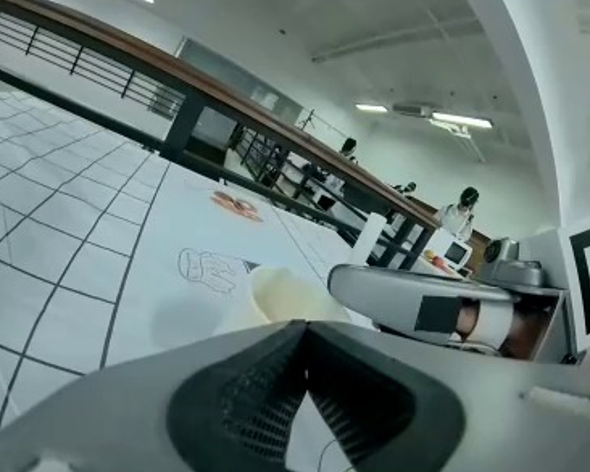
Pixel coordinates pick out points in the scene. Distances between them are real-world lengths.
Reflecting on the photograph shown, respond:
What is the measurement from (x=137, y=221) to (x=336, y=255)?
44.2 cm

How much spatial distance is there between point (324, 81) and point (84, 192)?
6143 mm

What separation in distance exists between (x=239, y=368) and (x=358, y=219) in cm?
182.2

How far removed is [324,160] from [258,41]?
5.32 m

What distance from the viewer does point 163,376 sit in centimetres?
6.9

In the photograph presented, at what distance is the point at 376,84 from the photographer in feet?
15.40

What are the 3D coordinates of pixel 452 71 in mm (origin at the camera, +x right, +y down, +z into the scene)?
(2462, -2509, 2861)

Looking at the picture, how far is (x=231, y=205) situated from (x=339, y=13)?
4.56 meters

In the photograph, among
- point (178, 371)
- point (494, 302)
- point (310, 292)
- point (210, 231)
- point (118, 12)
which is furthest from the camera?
point (118, 12)

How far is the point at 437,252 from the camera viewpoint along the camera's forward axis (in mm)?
1825

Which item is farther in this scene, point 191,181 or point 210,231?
point 191,181

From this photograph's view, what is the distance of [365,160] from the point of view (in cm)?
584.0

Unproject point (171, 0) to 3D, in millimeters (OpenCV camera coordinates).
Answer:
(-2509, -4560, 3214)

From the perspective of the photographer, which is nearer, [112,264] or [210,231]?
[112,264]

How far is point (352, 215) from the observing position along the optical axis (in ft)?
6.32

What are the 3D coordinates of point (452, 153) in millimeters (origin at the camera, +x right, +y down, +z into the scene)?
(3274, -1649, 4324)

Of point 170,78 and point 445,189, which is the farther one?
point 445,189

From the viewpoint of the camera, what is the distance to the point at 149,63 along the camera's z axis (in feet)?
1.54

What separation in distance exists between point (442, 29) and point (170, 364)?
3.64 meters

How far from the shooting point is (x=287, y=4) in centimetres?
335.3

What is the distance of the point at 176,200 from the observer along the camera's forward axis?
392 mm

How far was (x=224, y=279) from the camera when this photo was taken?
11.45 inches

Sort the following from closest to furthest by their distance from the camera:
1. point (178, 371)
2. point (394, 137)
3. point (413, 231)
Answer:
point (178, 371) < point (413, 231) < point (394, 137)
